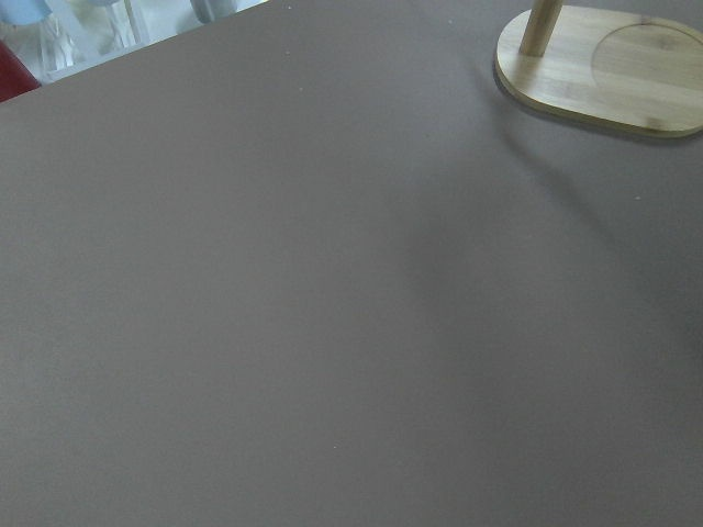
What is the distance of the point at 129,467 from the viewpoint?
38.4 centimetres

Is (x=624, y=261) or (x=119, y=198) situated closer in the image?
(x=624, y=261)

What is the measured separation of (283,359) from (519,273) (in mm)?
205

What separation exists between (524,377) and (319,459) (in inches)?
6.60

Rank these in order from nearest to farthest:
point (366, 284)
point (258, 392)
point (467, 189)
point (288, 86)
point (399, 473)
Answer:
point (399, 473) < point (258, 392) < point (366, 284) < point (467, 189) < point (288, 86)

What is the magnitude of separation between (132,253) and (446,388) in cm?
29.2

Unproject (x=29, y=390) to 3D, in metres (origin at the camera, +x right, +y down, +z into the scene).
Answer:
(-0.260, 0.100, 0.409)

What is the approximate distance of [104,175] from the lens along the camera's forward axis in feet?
1.580

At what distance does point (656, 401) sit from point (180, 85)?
1.673 feet

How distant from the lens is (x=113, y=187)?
476 mm

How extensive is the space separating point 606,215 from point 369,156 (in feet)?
0.700

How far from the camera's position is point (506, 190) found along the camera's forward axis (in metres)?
0.452

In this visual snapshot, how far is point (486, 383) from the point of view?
391 millimetres

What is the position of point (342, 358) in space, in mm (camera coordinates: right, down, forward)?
(-8, 73, 405)

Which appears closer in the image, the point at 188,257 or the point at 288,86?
the point at 188,257

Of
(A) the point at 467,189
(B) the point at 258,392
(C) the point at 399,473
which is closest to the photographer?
(C) the point at 399,473

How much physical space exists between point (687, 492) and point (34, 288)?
21.13 inches

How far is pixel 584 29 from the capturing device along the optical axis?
0.505m

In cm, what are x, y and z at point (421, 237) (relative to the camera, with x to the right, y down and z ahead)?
(5.9, -2.5, 43.9)

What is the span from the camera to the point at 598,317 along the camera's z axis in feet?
1.331

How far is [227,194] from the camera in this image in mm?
466

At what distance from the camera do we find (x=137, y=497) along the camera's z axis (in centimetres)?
37.5

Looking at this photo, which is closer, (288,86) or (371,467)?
(371,467)
